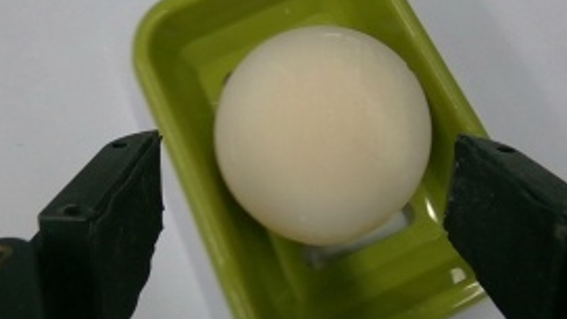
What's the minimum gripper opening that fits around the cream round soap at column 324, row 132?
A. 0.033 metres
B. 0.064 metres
B
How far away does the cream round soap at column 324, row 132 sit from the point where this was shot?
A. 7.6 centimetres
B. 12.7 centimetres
B
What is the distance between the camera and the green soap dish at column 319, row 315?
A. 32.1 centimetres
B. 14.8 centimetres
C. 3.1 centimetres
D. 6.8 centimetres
B
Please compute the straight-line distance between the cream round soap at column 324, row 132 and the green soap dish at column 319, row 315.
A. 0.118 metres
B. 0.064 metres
B
